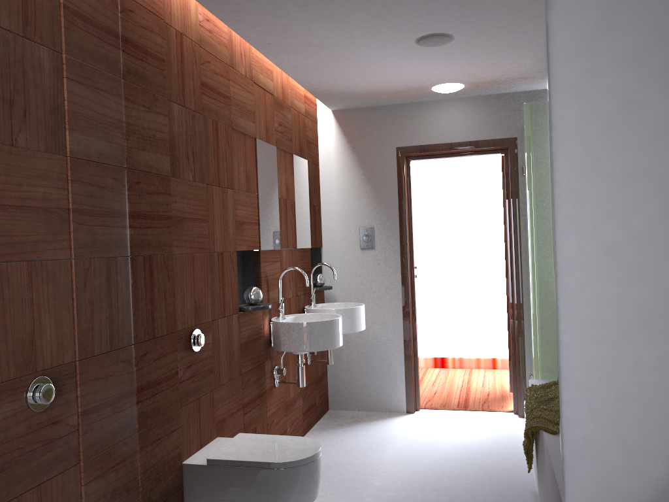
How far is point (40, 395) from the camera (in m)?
1.630
